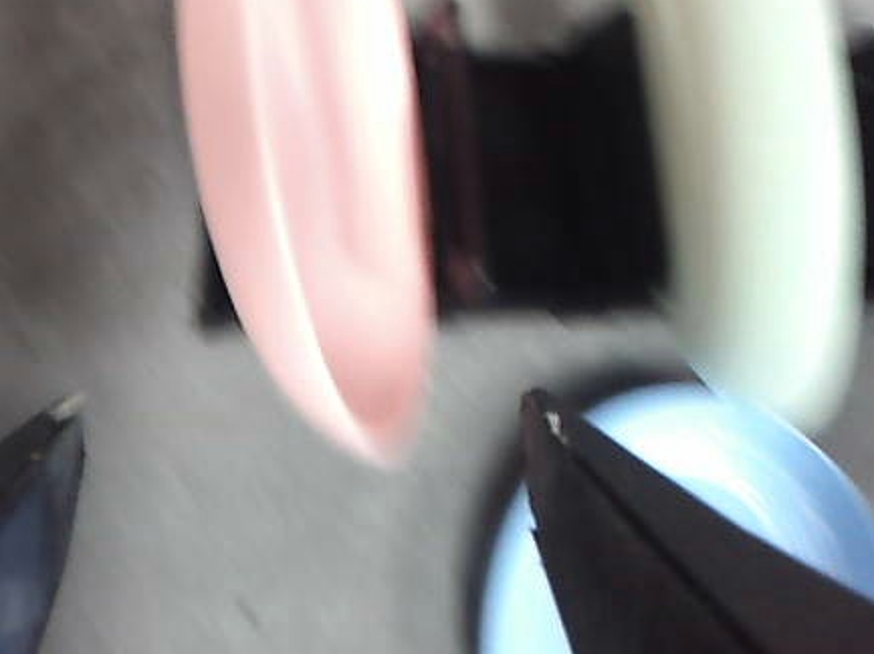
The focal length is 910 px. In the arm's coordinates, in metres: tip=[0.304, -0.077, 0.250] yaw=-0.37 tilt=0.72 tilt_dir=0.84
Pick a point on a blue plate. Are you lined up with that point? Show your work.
Blue plate: pixel (778, 489)
Going straight down, the gripper lands at: (123, 470)
Error right in the image ≈ 0.276 m
Error up in the image ≈ -0.007 m
Image right, in the arm's axes = (cos(yaw), sin(yaw)) = (cos(-0.37), sin(-0.37)) = (0.932, -0.362)
Image up, in the arm's axes = (-sin(yaw), cos(yaw)) = (0.362, 0.932)
Move = error right · image right + error up · image up = 0.276 · (0.932, -0.362) + (-0.007) · (0.362, 0.932) = (0.255, -0.106) m
New position = tip + move = (0.304, -0.077) + (0.255, -0.106) = (0.559, -0.183) m
Distance to move = √(0.255² + (-0.106)²) = 0.276 m
Lined up (within 0.02 m)? 0.276 ≥ 0.02, so no
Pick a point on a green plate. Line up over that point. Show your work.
Green plate: pixel (743, 103)
Going straight down, the gripper lands at: (123, 470)
Error right in the image ≈ 0.142 m
Error up in the image ≈ 0.090 m
Image right, in the arm's axes = (cos(yaw), sin(yaw)) = (cos(-0.37), sin(-0.37)) = (0.932, -0.362)
Image up, in the arm's axes = (-sin(yaw), cos(yaw)) = (0.362, 0.932)
Move = error right · image right + error up · image up = 0.142 · (0.932, -0.362) + 0.090 · (0.362, 0.932) = (0.165, 0.032) m
New position = tip + move = (0.304, -0.077) + (0.165, 0.032) = (0.469, -0.045) m
Distance to move = √(0.165² + 0.032²) = 0.168 m
Already lined up (within 0.02 m)? 0.168 ≥ 0.02, so no
